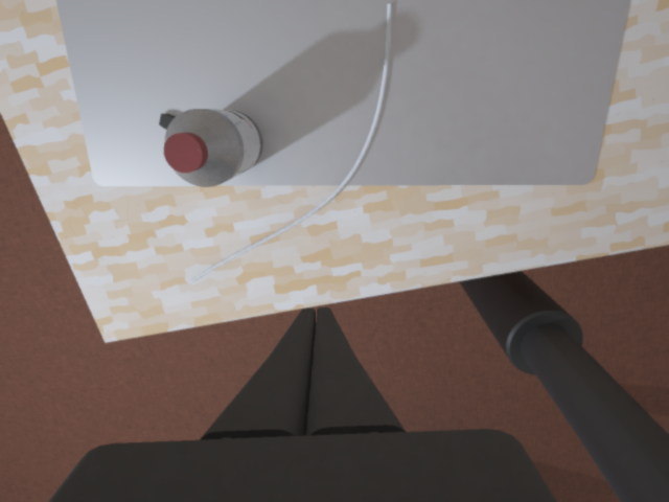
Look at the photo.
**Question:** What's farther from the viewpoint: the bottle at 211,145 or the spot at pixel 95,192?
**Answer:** The spot at pixel 95,192.

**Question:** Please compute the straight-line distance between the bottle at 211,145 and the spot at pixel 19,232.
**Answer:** ~1471 millimetres.

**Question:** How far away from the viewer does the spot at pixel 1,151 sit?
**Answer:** ~1291 millimetres.

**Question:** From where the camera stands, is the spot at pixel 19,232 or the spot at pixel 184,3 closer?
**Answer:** The spot at pixel 184,3.

